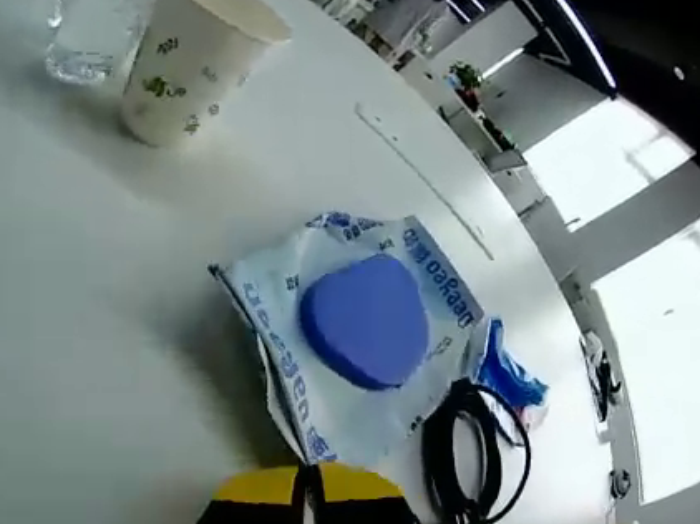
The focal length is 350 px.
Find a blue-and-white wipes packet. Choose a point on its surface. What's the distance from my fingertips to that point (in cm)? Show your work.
Where the fingertips would meet: at (301, 445), depth ≈ 12.4 cm
Blue-and-white wipes packet: at (329, 420), depth ≈ 14.4 cm
Forward = object depth - fingertip depth = 14.4 - 12.4 = 2.0 cm
Right of the fingertips ≈ 1.1 cm
Down from the fingertips ≈ -0.4 cm
Total distance = sqrt(forward^2 + right^2 + down^2) = sqrt(2.0^2 + 1.1^2 + (-0.4)^2) = 2.3 cm
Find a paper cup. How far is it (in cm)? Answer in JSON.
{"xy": [208, 35], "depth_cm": 10.0}
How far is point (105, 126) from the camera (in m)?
0.138
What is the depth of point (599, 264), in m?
2.177
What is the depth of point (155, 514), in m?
0.093
